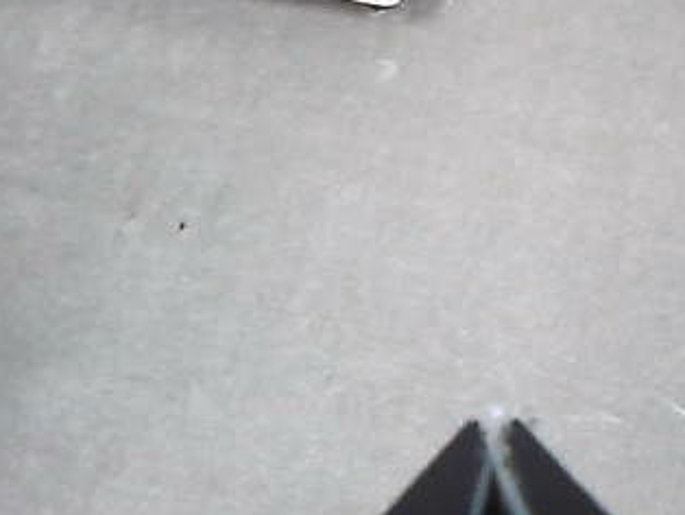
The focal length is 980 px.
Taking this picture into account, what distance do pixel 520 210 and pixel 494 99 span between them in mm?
66

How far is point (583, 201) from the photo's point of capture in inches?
17.86

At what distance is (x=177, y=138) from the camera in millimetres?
493

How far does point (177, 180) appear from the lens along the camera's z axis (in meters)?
0.48

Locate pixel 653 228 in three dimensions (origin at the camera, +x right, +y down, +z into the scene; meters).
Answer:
(0.144, -0.014, 0.443)

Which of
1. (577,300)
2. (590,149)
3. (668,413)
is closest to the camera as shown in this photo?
(668,413)

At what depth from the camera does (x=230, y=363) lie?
43.4 cm

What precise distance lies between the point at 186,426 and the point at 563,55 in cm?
25.9

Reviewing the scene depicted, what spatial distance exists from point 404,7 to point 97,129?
0.546ft

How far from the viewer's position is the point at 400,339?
43.1 cm

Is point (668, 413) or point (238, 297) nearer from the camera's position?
point (668, 413)

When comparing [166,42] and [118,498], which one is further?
[166,42]

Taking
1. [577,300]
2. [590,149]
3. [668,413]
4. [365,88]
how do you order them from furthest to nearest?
[365,88] → [590,149] → [577,300] → [668,413]

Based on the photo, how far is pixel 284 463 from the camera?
0.41 m

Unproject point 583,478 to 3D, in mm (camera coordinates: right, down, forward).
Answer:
(98, 91, 392)

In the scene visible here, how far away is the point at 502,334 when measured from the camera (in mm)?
427

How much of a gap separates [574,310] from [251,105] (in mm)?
191

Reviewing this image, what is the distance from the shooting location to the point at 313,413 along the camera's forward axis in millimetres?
419

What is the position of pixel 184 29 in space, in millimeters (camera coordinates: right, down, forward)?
(-80, -117, 526)

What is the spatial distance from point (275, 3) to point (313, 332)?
19.2 centimetres

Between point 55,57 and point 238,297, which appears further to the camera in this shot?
point 55,57

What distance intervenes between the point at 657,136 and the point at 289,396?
0.22 m

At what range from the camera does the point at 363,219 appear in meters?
0.46
